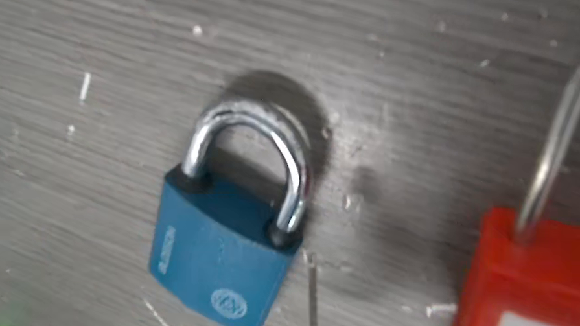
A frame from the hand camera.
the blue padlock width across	36 millimeters
